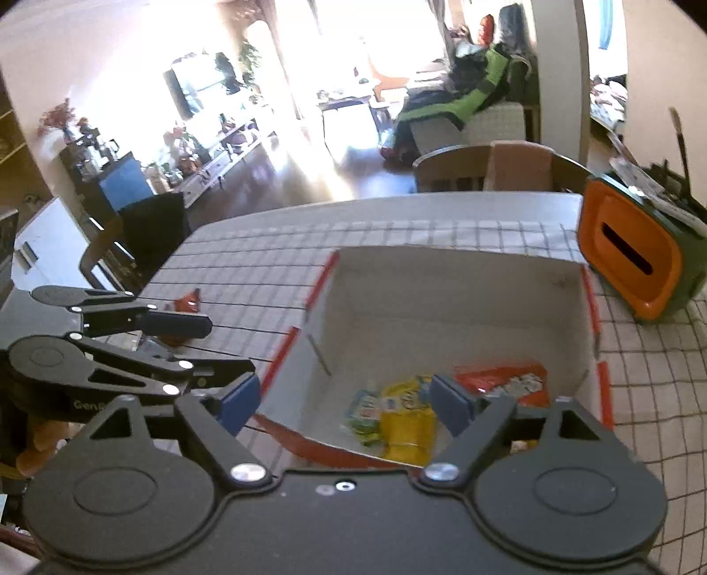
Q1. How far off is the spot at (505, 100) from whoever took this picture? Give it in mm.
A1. 1491 millimeters.

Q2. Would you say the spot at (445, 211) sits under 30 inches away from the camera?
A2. Yes.

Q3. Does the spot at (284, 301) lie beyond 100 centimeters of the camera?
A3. No.

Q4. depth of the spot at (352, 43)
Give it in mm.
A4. 3441 millimeters.

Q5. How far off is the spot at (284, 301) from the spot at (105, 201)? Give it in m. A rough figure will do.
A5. 2.20 meters.

